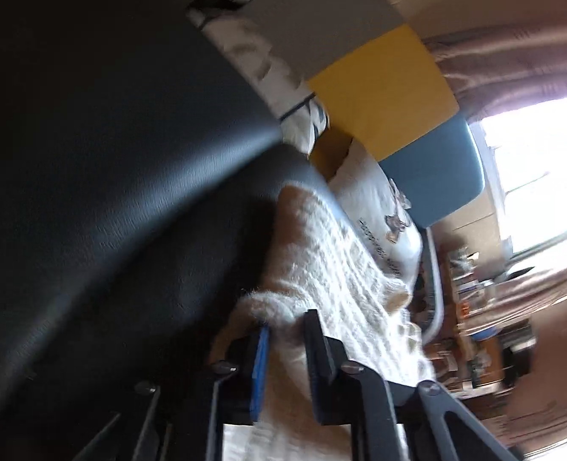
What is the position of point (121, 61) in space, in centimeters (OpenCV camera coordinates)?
(-12.8, -13.7, 14.6)

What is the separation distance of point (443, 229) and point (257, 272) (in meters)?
1.40

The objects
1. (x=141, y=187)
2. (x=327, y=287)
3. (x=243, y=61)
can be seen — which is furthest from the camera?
(x=243, y=61)

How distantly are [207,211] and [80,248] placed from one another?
8.7 centimetres

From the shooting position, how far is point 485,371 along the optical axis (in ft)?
4.54

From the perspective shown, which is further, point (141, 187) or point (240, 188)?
point (240, 188)

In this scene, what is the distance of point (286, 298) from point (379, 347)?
12.1 cm

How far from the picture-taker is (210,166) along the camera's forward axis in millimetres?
184

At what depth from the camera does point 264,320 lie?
4.56 inches

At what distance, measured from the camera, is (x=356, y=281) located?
0.21 metres

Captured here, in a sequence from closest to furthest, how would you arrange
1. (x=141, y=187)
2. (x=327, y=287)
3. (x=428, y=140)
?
1. (x=141, y=187)
2. (x=327, y=287)
3. (x=428, y=140)

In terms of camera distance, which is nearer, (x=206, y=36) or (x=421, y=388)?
(x=421, y=388)

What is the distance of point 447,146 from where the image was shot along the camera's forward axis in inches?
31.28

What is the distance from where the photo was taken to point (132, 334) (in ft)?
0.32

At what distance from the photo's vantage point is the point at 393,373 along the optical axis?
19.7 centimetres

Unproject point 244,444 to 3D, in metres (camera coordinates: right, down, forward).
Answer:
(-0.019, 0.101, 0.093)

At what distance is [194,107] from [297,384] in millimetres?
214

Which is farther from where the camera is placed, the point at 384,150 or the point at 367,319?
the point at 384,150

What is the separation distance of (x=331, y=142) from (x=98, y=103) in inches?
30.98

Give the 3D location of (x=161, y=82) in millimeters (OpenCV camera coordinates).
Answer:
(-98, -122, 171)

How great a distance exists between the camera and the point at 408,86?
708 millimetres

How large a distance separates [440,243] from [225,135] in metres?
1.44

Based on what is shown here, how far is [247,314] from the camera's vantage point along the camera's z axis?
0.12 m
